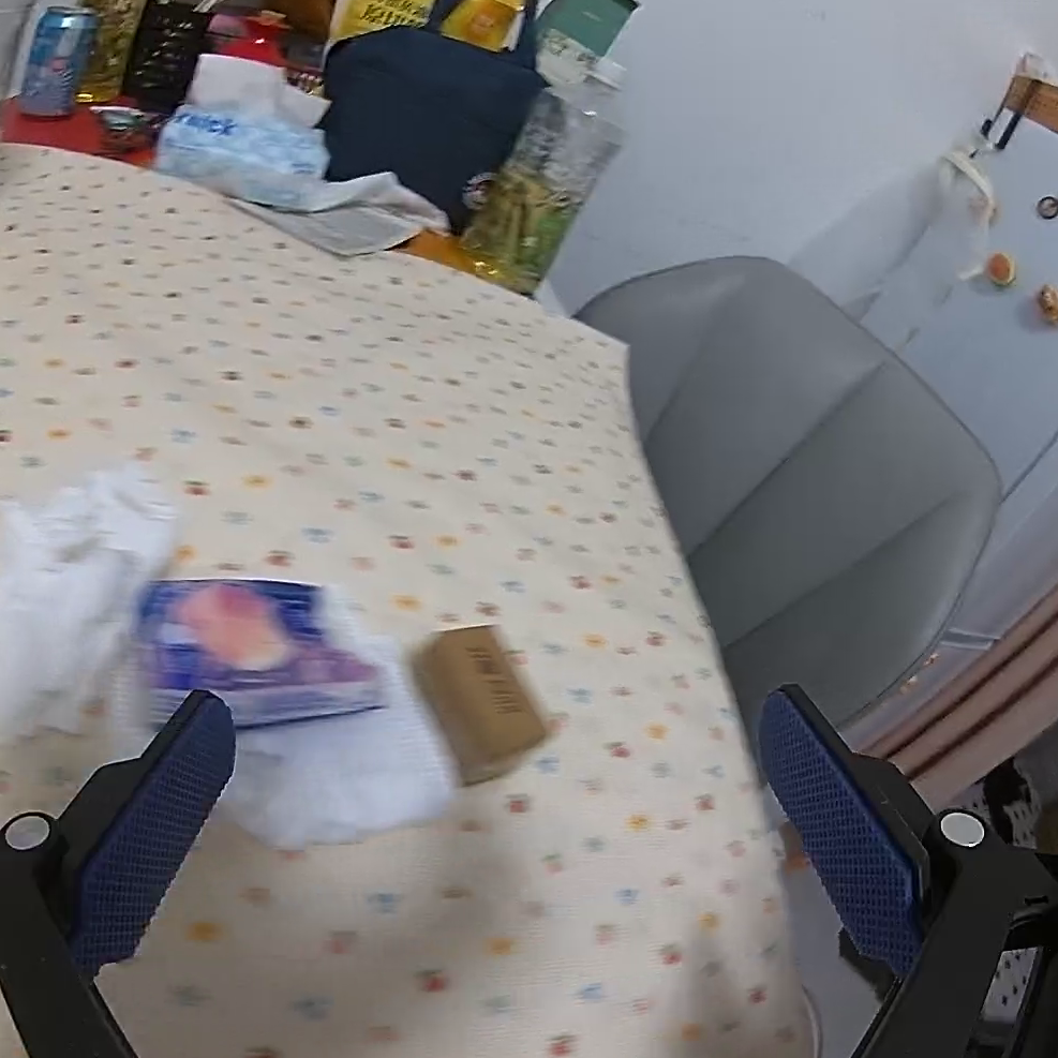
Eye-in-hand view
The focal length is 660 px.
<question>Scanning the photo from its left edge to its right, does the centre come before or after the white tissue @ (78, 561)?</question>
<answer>After.</answer>
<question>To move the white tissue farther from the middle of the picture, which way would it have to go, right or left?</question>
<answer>Left.</answer>
